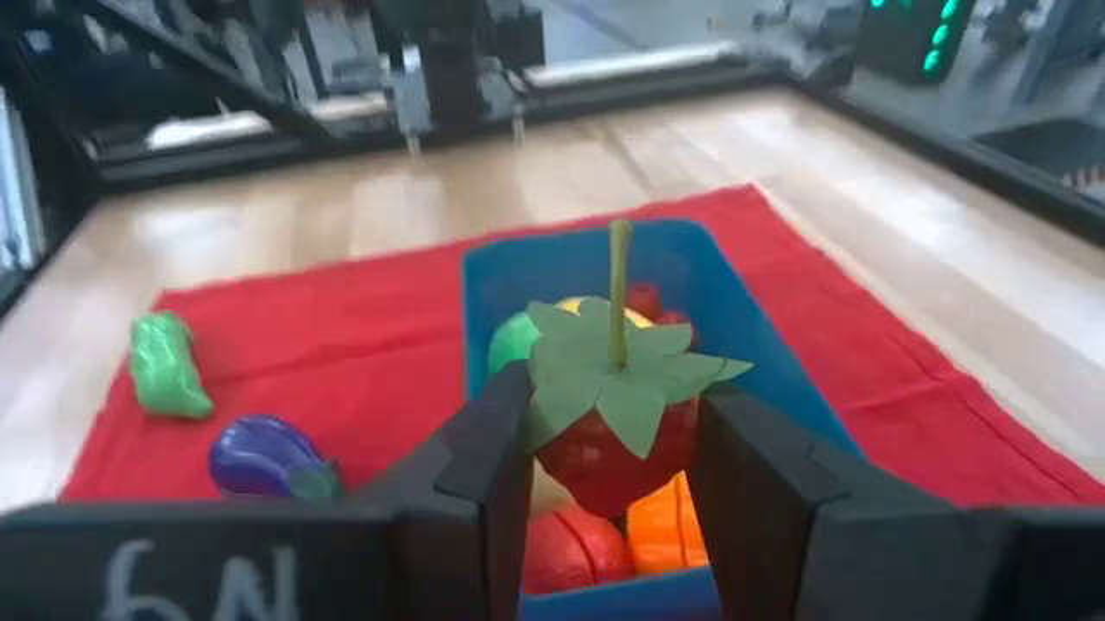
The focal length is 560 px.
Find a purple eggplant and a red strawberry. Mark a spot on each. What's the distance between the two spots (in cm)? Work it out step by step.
Purple eggplant: at (266, 463), depth ≈ 24.1 cm
Red strawberry: at (643, 294), depth ≈ 30.1 cm
Gap across the image ≈ 18.9 cm
Depth gap = 30.1 − 24.1 = 6.0 cm
Distance = √(gap across the image² + depth gap²) = √(18.9² + 6.0²) = 19.8 cm
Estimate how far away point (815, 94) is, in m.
0.581
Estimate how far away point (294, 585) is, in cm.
3.4
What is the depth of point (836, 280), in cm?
35.2
